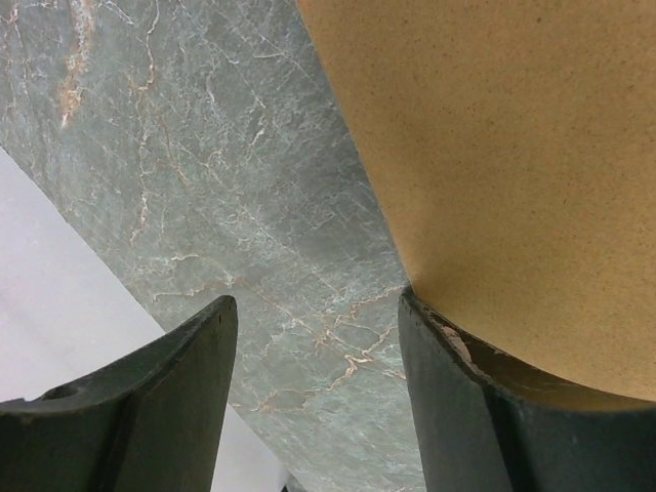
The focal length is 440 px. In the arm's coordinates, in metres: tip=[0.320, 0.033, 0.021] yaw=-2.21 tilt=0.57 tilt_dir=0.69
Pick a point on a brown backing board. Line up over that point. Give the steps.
Brown backing board: pixel (547, 117)
Where the gripper would land: (340, 274)
Offset right in the image: about 0.047 m
Offset up in the image: about 0.076 m
Image right, in the arm's axes = (cos(yaw), sin(yaw)) = (cos(-2.21), sin(-2.21)) = (-0.597, -0.803)
Image up, in the arm's axes = (-sin(yaw), cos(yaw)) = (0.803, -0.597)
Move = offset right * image right + offset up * image up = 0.047 * (-0.597, -0.803) + 0.076 * (0.803, -0.597) = (0.033, -0.083) m
Goal = tip + move = (0.320, 0.033) + (0.033, -0.083) = (0.353, -0.050) m
Distance to move = sqrt(0.033^2 + (-0.083)^2) = 0.089 m
Lined up before the move (within 0.02 m)? 0.089 >= 0.02, so no
